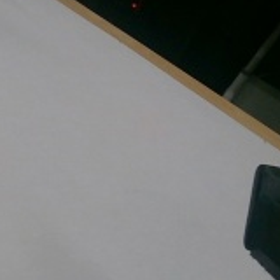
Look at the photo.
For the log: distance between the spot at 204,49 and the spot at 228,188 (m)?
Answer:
1.500 meters
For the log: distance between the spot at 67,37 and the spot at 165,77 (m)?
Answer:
0.119 meters
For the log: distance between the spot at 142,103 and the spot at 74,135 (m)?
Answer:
0.109 meters
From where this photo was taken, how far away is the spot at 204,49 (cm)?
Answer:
175.2 centimeters
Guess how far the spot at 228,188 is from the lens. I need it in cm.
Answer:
32.5 centimeters
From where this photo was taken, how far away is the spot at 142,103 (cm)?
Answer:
37.2 centimeters
